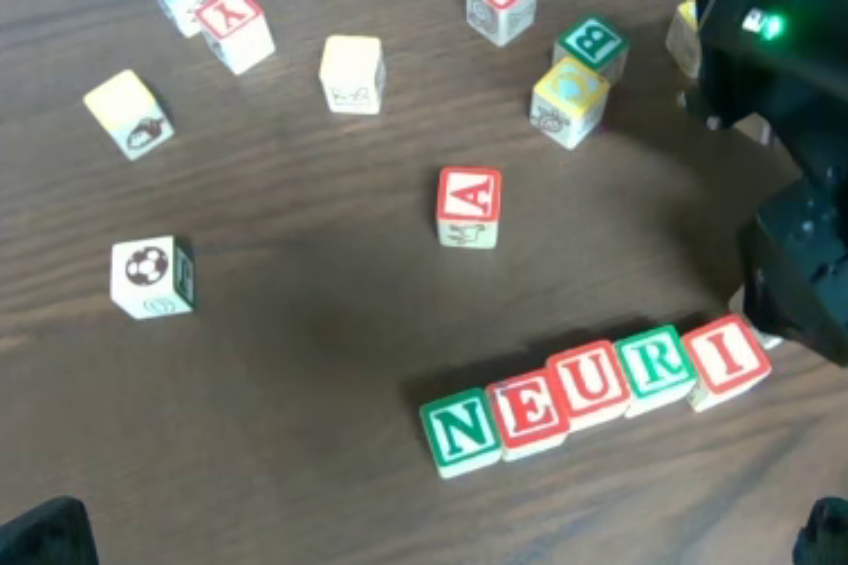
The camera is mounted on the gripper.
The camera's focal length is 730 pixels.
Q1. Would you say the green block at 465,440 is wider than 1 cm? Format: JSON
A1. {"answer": true}

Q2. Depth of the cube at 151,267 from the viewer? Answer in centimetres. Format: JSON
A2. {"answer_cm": 34.9}

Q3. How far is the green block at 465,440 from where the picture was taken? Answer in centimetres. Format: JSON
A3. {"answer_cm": 31.2}

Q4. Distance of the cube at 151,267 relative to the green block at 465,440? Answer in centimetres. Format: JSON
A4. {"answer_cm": 17.1}

